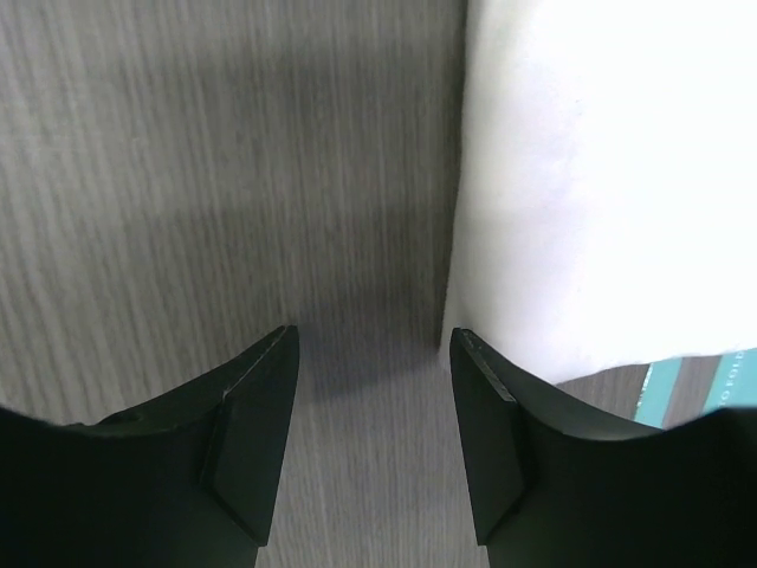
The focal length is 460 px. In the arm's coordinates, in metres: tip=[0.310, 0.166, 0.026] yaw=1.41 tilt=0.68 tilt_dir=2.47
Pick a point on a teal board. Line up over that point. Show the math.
Teal board: at (729, 383)
Spot straight below the gripper: (359, 326)
Offset right in the picture ≈ 0.211 m
Offset up in the picture ≈ -0.062 m
Picture right, in the arm's axes = (cos(yaw), sin(yaw)) = (cos(1.41), sin(1.41)) = (0.160, 0.987)
Picture up, in the arm's axes = (-sin(yaw), cos(yaw)) = (-0.987, 0.160)
Move = offset right * picture right + offset up * picture up = 0.211 * (0.160, 0.987) + (-0.062) * (-0.987, 0.160) = (0.095, 0.198) m
New position = tip + move = (0.310, 0.166) + (0.095, 0.198) = (0.405, 0.364) m
Length of the move = sqrt(0.095^2 + 0.198^2) = 0.220 m
Lined up to begin with (within 0.02 m)? 0.220 >= 0.02, so no
